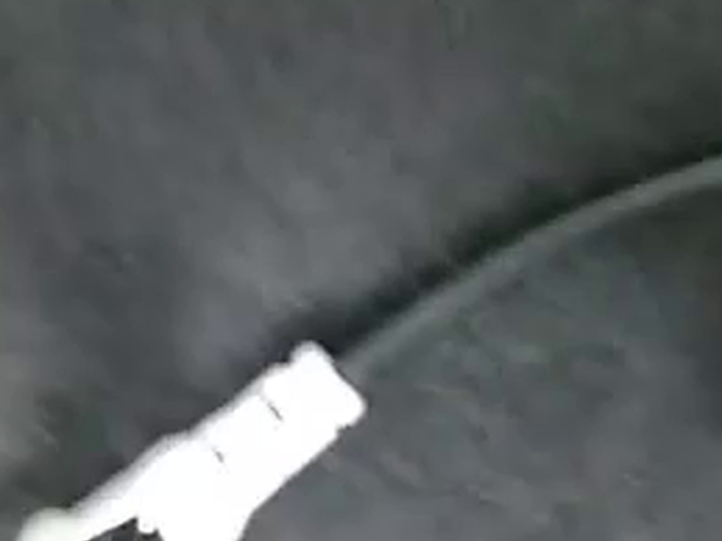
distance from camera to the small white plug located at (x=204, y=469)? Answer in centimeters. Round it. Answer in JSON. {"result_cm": 13}
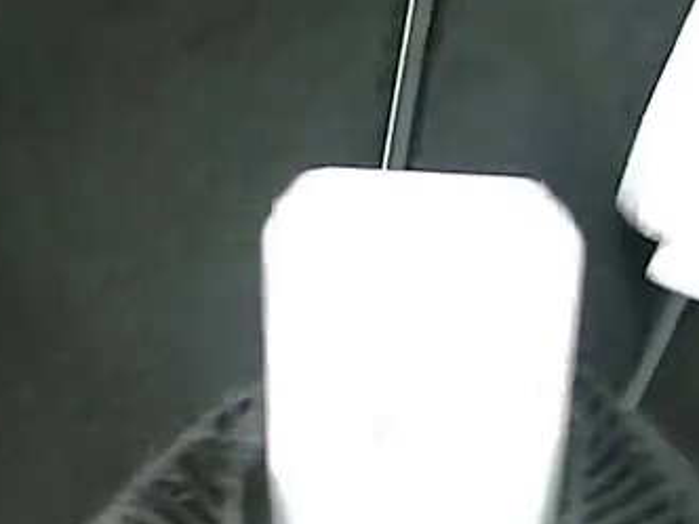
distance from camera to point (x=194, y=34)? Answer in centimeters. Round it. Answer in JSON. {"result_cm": 17}
